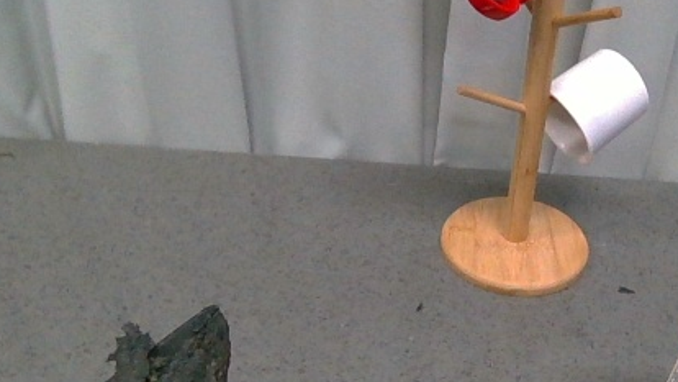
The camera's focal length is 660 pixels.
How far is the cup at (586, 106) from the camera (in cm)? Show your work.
Physical span ≈ 8.8 cm
Opposite edges: (550, 138), (633, 66)
Span in the image = √((633 - 550)² + (138 - 66)²) = 110 px
Depth = focal length · physical span / span in the image = 660 · 8.8 / 110 = 52.8 cm
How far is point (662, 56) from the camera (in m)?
0.62
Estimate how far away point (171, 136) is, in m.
0.70
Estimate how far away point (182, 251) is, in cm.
56.0
